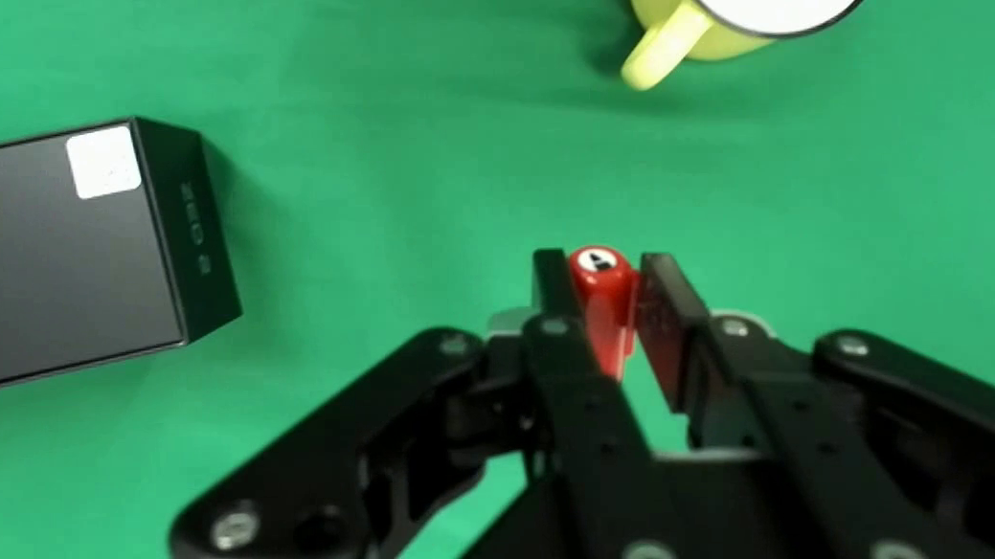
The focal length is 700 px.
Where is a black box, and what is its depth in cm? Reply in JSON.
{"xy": [50, 265], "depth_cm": 29.2}
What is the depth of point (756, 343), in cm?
12.3
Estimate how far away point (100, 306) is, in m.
0.293
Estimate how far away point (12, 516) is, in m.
0.372
